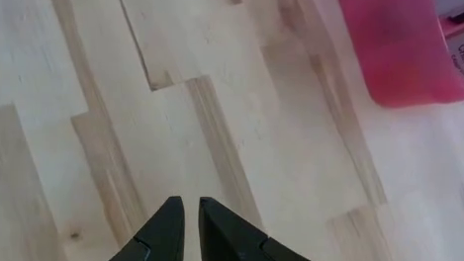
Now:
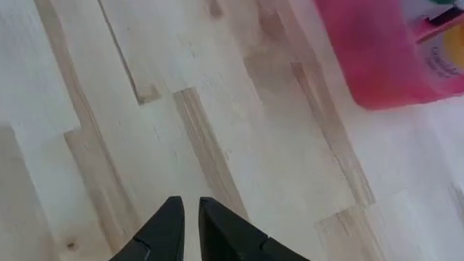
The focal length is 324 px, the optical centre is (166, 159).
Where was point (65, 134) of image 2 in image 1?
[72, 118]
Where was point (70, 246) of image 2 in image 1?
[74, 237]
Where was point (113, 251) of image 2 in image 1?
[118, 243]
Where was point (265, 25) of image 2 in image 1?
[284, 13]
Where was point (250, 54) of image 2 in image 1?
[268, 44]
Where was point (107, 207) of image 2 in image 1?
[114, 196]
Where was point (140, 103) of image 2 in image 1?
[153, 89]
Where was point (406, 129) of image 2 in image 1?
[421, 128]
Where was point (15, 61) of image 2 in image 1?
[21, 39]
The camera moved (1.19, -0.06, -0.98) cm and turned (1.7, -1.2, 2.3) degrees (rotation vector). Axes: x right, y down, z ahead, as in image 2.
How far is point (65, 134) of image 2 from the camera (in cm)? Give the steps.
In image 1: (72, 118)
Lens distortion: small
Corrected for the turn = (72, 118) rotated by (-1.7, 1.2, -2.3) degrees = (78, 132)
Parallax in x = 78 - 65 = 13 px
Pixels from centre = 78 - 166 = -88 px
Depth = (focal length * move right - pixels from centre * move ahead) / parallax = (324 * 1.19 - (-88) * (-0.98)) / 13 = (385.56 - 86.24) / 13 = 299.32 / 13 = 23.0 cm
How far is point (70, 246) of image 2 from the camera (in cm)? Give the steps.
In image 1: (74, 237)
Lens distortion: small
Corrected for the turn = (74, 237) rotated by (-1.7, 1.2, -2.3) degrees = (84, 250)
Parallax in x = 84 - 70 = 14 px
Pixels from centre = 84 - 166 = -82 px
Depth = (focal length * move right - pixels from centre * move ahead) / parallax = (324 * 1.19 - (-82) * (-0.98)) / 14 = (385.56 - 80.36) / 14 = 305.2 / 14 = 21.8 cm
